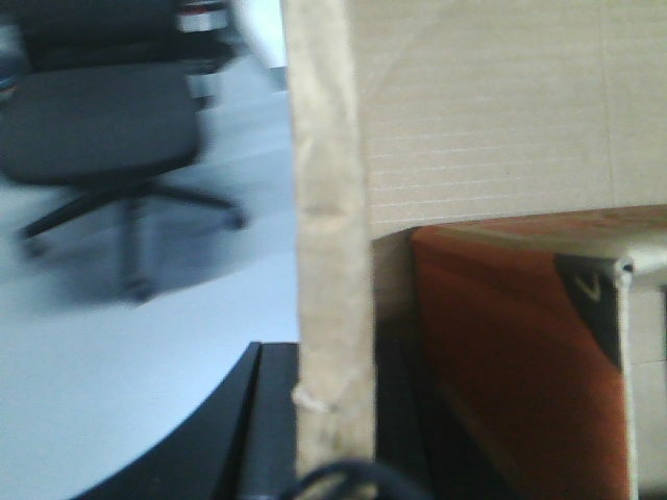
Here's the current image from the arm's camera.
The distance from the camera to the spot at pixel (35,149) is 98.5 cm.
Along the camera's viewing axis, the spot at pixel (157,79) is 103.0 cm out.
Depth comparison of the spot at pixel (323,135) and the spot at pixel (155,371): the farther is the spot at pixel (155,371).
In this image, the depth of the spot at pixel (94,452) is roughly 102.8 cm.
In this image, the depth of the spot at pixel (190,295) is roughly 111.1 cm.
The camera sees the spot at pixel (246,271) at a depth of 114.3 cm.
